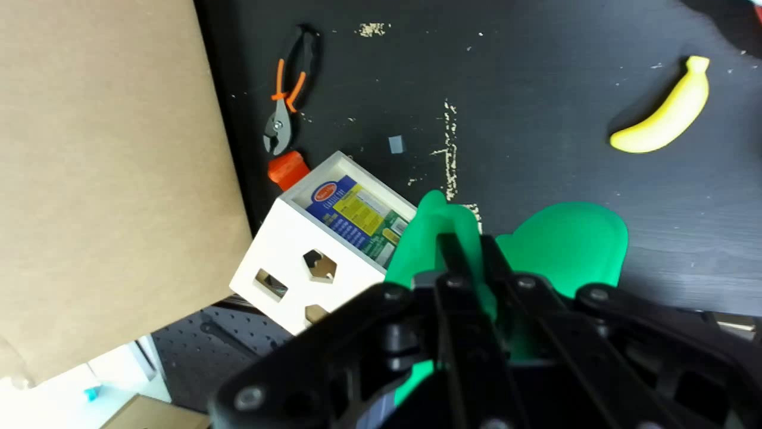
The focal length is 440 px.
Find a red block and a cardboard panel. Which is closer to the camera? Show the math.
Red block: pixel (289, 170), depth ≈ 54.4 cm
Cardboard panel: pixel (119, 149), depth ≈ 43.9 cm
Depths: 43.9 < 54.4
Closer: cardboard panel
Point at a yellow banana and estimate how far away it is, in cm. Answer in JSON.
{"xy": [667, 116], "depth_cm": 38.7}
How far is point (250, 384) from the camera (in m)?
0.088
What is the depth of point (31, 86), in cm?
37.4
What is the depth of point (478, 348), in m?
0.092
